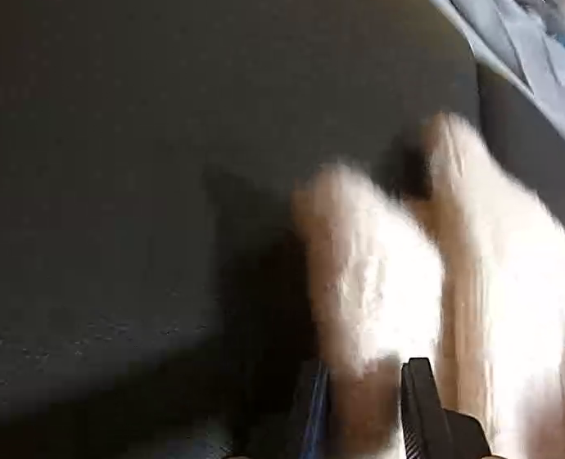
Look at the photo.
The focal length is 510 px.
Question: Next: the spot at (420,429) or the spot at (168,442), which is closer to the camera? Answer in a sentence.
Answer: Between the spot at (420,429) and the spot at (168,442), the one more in the foreground is the spot at (420,429).

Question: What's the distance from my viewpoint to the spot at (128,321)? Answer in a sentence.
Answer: From where the picture was taken, the spot at (128,321) is about 11.7 centimeters away.

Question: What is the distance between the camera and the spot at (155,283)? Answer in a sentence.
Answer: From where the picture was taken, the spot at (155,283) is about 12.6 centimeters away.

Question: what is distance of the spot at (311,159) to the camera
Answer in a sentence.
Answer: The distance from the camera to the spot at (311,159) is 17.9 centimeters.

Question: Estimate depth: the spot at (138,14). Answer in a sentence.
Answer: The camera sees the spot at (138,14) at a depth of 15.9 centimeters.

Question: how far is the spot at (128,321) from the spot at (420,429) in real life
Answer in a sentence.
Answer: The direct distance between the spot at (420,429) and the spot at (128,321) works out to 7.1 centimeters.

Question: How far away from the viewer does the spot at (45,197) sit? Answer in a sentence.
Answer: The camera sees the spot at (45,197) at a depth of 11.7 centimeters.

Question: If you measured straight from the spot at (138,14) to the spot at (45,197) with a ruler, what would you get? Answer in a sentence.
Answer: The distance of the spot at (138,14) from the spot at (45,197) is about 7.9 centimeters.

